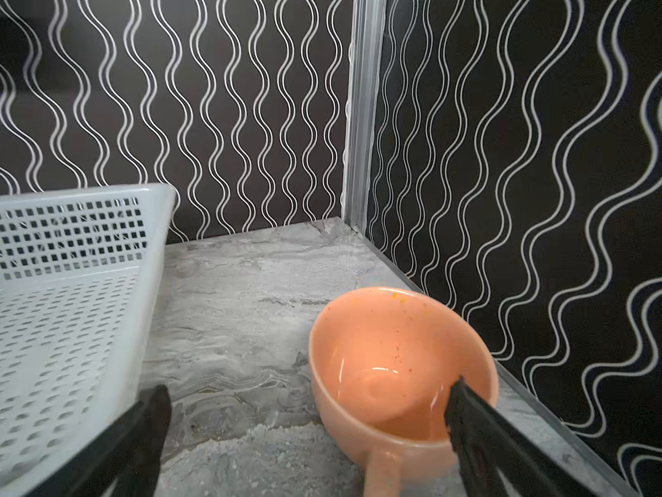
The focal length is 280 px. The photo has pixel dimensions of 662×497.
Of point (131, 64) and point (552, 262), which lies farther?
point (131, 64)

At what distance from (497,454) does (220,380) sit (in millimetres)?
227

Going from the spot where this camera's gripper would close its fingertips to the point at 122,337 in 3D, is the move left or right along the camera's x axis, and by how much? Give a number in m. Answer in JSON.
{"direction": "left", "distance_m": 0.106}

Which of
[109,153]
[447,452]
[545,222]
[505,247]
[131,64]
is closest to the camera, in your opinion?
[447,452]

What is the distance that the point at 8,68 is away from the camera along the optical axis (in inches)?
12.09

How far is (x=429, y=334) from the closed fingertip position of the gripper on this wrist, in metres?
0.159

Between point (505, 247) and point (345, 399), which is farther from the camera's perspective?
point (505, 247)

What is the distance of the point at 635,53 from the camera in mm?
195

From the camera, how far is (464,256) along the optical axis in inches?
14.23

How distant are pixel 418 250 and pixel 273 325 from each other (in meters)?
0.255

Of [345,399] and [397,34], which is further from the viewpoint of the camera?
[397,34]

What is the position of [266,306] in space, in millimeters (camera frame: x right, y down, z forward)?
(-77, 64, 324)

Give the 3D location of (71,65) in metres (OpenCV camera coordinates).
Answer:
(-0.339, -0.224, 0.330)

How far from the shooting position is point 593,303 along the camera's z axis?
9.66 inches

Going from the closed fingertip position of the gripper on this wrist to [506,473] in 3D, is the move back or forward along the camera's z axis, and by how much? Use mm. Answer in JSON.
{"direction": "back", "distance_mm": 21}

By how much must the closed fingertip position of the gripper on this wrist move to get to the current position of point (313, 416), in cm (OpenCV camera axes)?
(-0.7, 7.7, 12.8)

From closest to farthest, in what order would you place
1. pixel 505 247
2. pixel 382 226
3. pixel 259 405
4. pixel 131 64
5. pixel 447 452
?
1. pixel 447 452
2. pixel 259 405
3. pixel 505 247
4. pixel 131 64
5. pixel 382 226

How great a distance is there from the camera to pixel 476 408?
85 millimetres

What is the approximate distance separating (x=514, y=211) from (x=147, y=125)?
48.7 cm

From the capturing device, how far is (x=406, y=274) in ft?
1.588

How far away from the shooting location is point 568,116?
9.20 inches

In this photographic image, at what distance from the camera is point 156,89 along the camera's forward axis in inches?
14.86

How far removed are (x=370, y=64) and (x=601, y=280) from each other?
0.405 meters

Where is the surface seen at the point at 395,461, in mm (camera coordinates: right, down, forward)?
(30, 95, 139)

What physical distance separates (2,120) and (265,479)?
0.507m

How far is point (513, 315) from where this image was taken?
0.314 m

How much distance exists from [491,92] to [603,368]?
0.249 m
